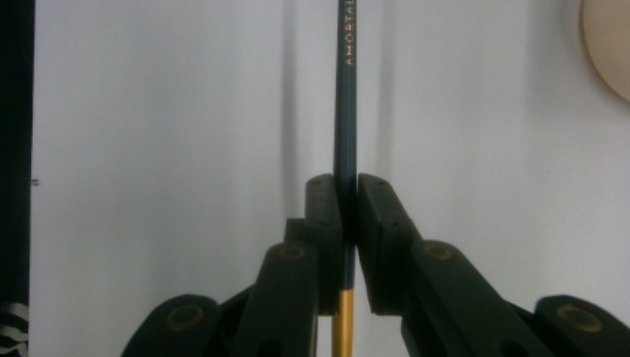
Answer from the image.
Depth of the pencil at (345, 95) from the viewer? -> approximately 9.2 centimetres
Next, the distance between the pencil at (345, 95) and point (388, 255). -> approximately 4.7 centimetres
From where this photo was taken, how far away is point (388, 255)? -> approximately 7.0 centimetres
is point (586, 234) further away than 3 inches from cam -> yes
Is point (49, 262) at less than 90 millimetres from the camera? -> no
